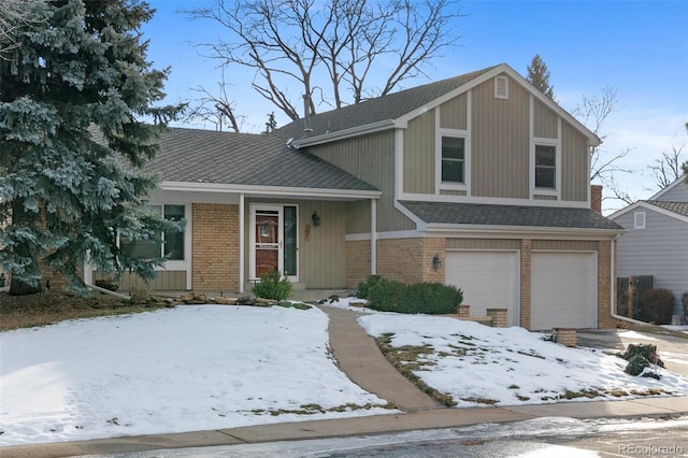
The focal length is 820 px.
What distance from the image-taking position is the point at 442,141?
873 inches

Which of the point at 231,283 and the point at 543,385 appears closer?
the point at 543,385

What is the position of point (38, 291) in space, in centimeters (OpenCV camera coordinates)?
(-642, 132, 1720)

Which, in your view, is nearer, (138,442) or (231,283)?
(138,442)

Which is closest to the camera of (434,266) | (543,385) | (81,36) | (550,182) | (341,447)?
(341,447)

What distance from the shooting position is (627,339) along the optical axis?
20.9 metres

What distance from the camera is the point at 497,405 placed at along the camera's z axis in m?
11.9

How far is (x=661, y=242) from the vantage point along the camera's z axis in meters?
28.9

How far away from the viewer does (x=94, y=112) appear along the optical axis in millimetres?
15594

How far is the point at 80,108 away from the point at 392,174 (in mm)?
8780

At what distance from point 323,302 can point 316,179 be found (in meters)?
3.73

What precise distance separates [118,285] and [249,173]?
4421 millimetres

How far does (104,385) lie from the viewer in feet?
35.7

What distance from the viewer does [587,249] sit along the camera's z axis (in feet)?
76.3

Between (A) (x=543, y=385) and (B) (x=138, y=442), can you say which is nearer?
(B) (x=138, y=442)

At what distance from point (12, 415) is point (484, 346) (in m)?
8.46

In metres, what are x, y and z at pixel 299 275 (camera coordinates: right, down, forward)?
(-1.24, 1.30, 22.73)

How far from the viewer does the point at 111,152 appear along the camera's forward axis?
1638cm

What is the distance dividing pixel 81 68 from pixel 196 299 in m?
5.32

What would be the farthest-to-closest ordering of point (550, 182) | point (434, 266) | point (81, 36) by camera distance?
point (550, 182) > point (434, 266) > point (81, 36)

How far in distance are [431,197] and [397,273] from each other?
7.99ft

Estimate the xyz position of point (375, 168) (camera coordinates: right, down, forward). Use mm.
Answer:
(869, -1665, 22469)

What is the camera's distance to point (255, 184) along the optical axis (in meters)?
20.7
